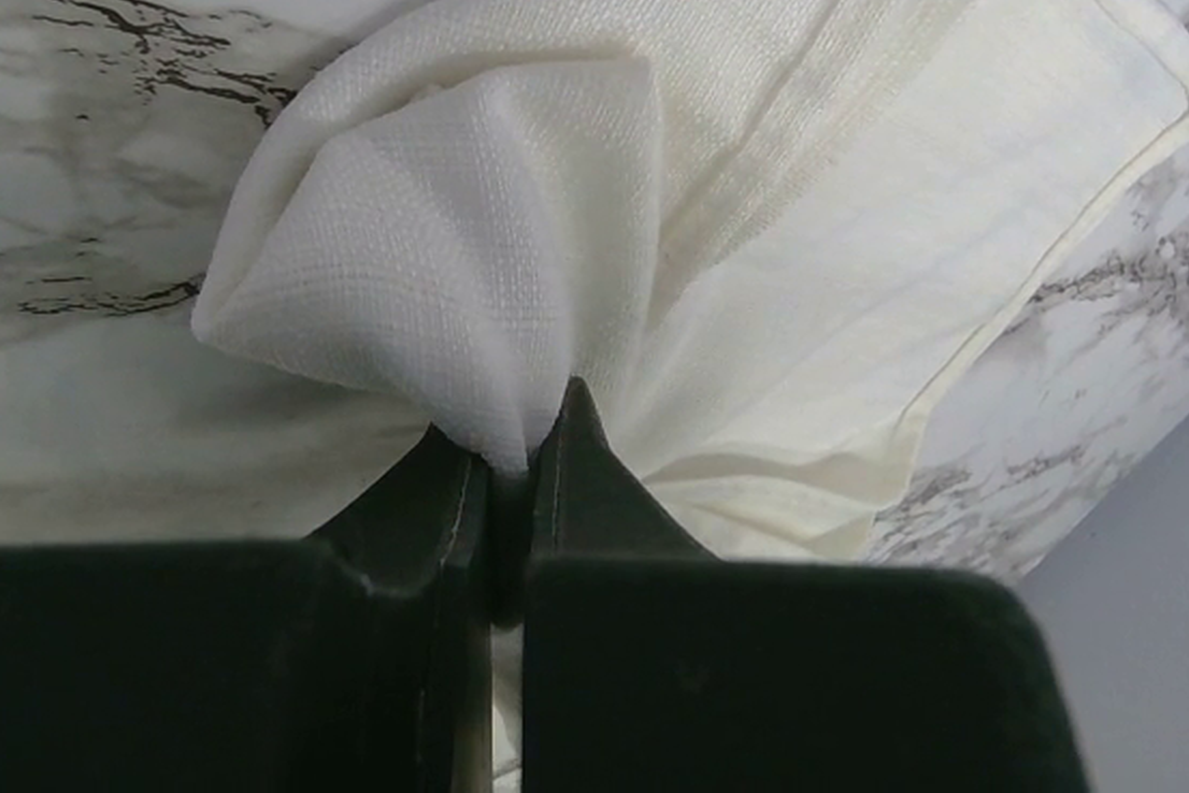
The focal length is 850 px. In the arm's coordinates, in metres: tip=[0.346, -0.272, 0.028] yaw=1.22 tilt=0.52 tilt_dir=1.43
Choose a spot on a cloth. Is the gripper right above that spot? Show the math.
Cloth: at (745, 157)
Spot straight below the gripper: (491, 341)
Gap right in the picture ~ 0.049 m
Gap up in the picture ~ 0.029 m
Picture right, in the arm's axes = (cos(yaw), sin(yaw)) = (cos(1.22), sin(1.22)) = (0.344, 0.939)
Picture up, in the arm's axes = (-sin(yaw), cos(yaw)) = (-0.939, 0.344)
Move = gap right * picture right + gap up * picture up = 0.049 * (0.344, 0.939) + 0.029 * (-0.939, 0.344) = (-0.010, 0.056) m
New position = tip + move = (0.346, -0.272) + (-0.010, 0.056) = (0.336, -0.216) m
Distance to move = sqrt((-0.010)**2 + 0.056**2) = 0.057 m
Lined up (within 0.02 m)? 0.057 >= 0.02, so no
